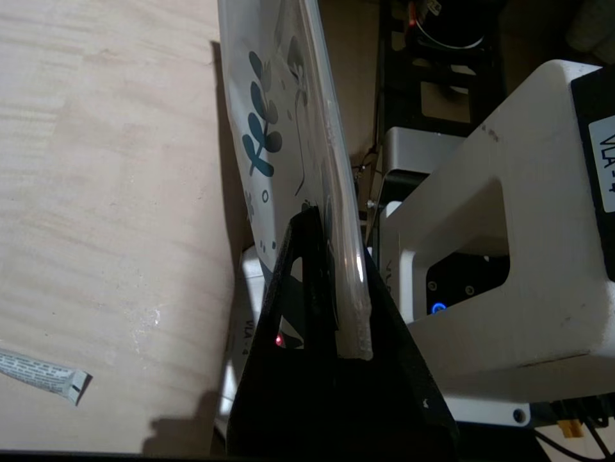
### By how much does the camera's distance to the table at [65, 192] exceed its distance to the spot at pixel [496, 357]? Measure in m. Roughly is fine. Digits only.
0.04

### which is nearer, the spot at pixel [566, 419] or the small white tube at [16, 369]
small white tube at [16, 369]

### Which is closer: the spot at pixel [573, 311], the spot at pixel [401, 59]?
spot at pixel [573, 311]

